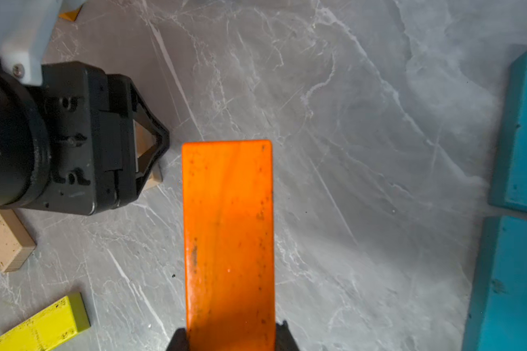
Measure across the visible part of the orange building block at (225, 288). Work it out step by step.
Real size ~ 2.8 cm
Edges: (185, 289), (274, 287)
Apparent size = sqrt((274 - 185)**2 + (289 - 287)**2) = 89 px
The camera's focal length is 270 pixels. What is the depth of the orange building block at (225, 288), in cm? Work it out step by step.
Depth = focal length * real size / apparent size = 270 * 2.8 / 89 = 8.5 cm
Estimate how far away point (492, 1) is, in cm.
18.8
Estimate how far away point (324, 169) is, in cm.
19.8
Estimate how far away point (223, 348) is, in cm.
8.5
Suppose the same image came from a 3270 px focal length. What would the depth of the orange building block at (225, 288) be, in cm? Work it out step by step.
Depth = focal length * real size / apparent size = 3270 * 2.8 / 89 = 102.9 cm
